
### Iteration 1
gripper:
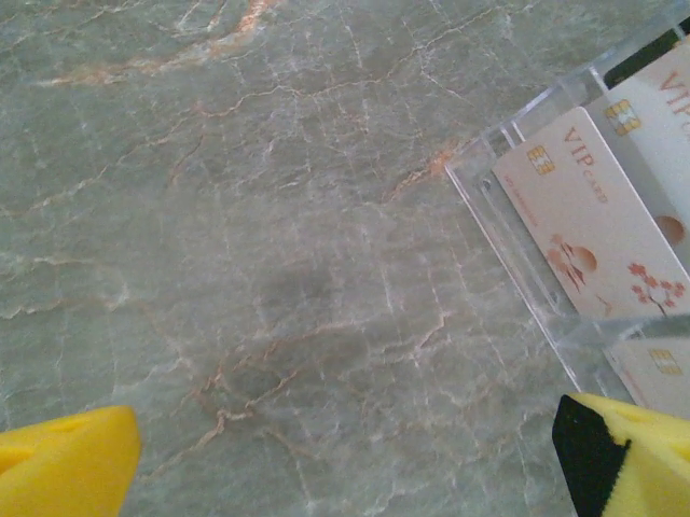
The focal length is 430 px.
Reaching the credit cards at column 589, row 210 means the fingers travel 3.8 inches right, 0.7 inches up and 3.6 inches forward.

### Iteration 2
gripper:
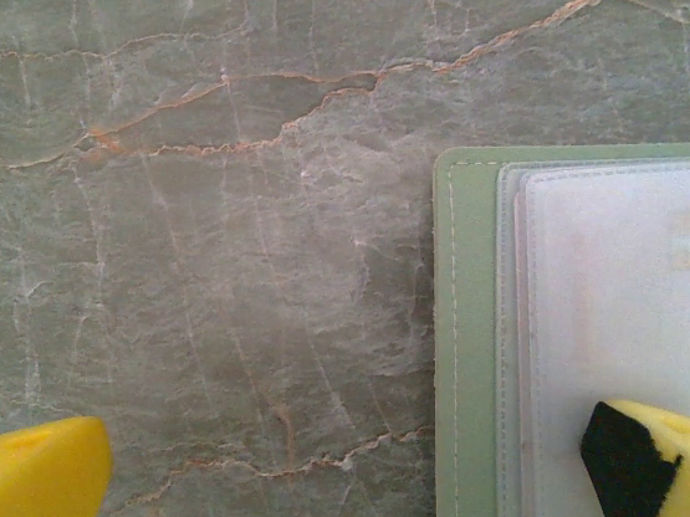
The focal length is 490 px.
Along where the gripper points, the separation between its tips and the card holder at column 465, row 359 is 0.6 inches.
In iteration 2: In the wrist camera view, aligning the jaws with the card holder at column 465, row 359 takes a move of 1.0 inches right and 0.2 inches up.
